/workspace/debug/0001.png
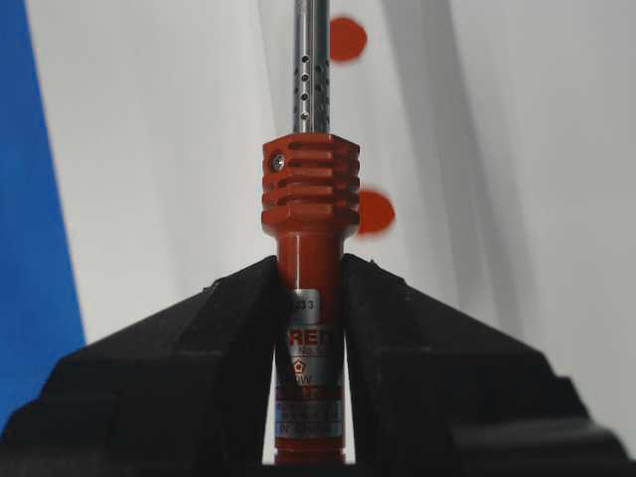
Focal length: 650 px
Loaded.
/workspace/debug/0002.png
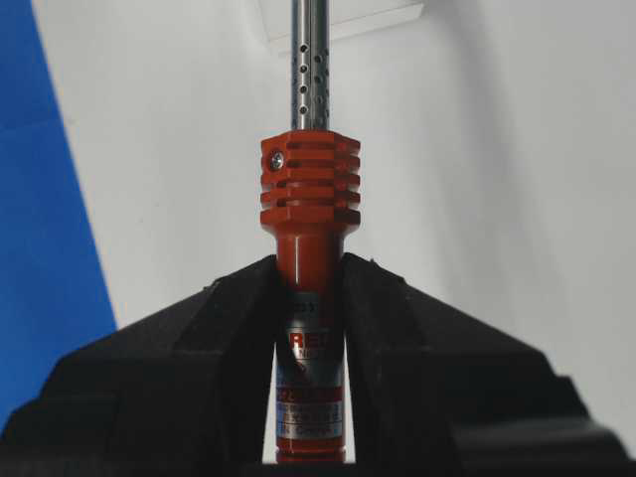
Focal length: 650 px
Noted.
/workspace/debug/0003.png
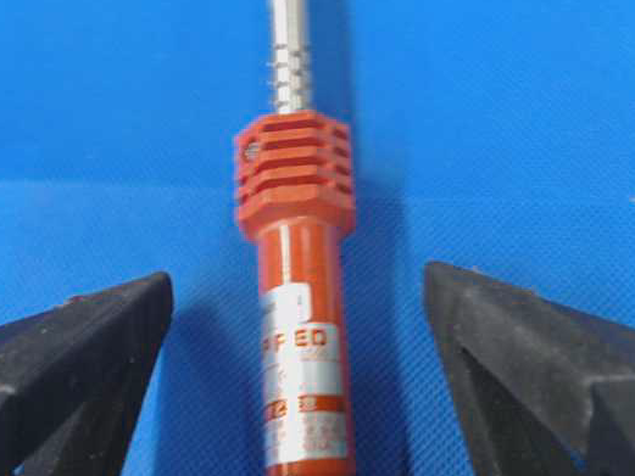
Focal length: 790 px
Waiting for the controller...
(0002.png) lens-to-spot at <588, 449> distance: 6.6 cm.
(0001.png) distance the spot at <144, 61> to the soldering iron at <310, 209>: 13.3 cm.
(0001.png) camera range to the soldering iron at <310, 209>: 14.8 cm.
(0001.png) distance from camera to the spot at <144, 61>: 24.6 cm.
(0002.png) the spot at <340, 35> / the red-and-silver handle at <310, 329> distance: 12.9 cm.
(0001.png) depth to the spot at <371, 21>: 22.1 cm.
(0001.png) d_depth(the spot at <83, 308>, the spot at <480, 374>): 17.0 cm.
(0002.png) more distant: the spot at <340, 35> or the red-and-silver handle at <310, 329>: The spot at <340, 35>.
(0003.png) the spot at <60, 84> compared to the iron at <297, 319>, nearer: The iron at <297, 319>.
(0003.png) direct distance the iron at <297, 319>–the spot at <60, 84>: 9.9 cm.
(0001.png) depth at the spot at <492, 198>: 24.2 cm.
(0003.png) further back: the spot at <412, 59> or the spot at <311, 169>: The spot at <412, 59>.
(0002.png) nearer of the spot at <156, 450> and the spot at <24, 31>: The spot at <156, 450>.
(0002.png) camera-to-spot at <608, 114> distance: 23.5 cm.
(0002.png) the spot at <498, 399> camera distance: 7.5 cm.
